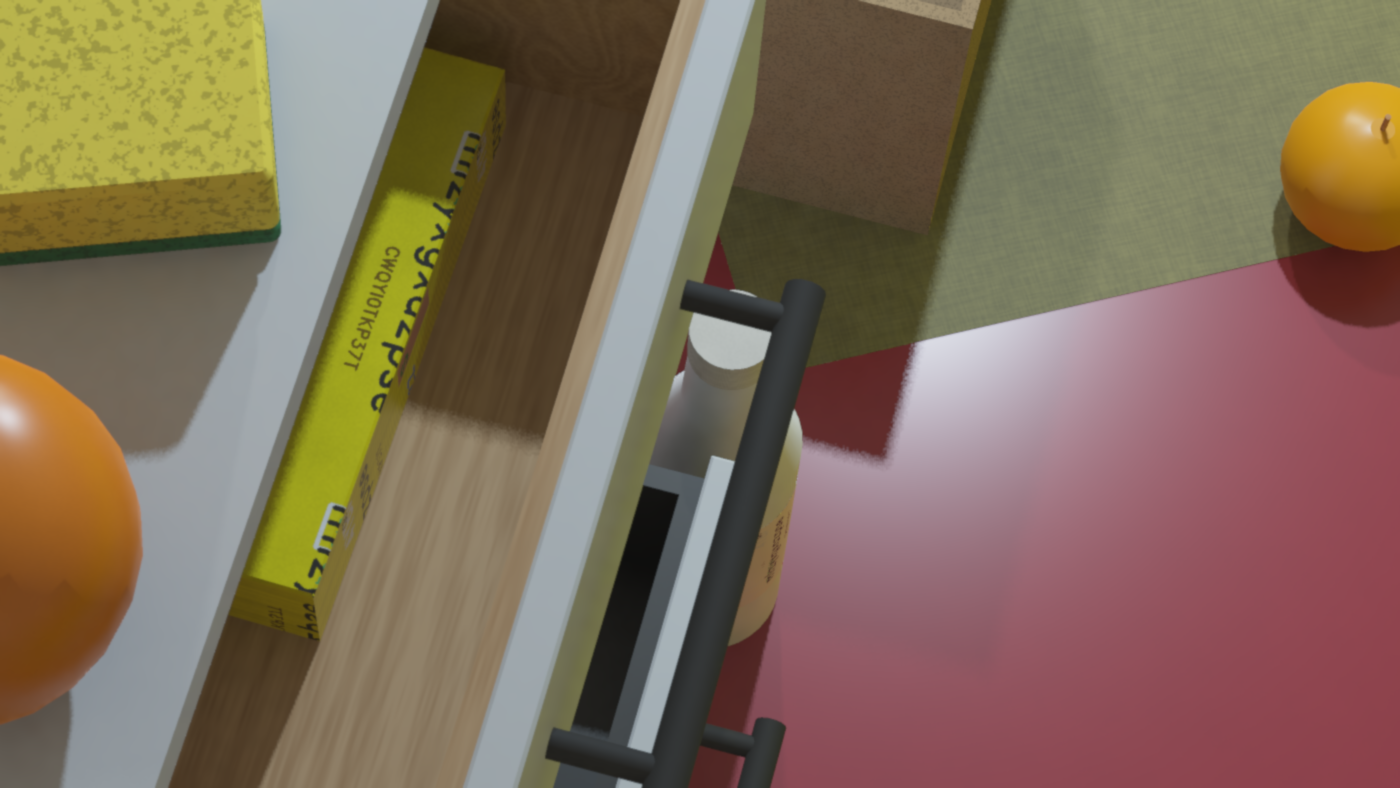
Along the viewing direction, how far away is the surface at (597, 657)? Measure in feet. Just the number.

4.2

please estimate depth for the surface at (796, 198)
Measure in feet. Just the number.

4.9

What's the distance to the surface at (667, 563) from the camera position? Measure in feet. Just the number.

4.0

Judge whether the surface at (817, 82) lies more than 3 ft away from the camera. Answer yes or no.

Yes.

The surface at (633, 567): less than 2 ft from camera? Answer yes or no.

No.

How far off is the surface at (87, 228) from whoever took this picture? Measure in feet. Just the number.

2.7

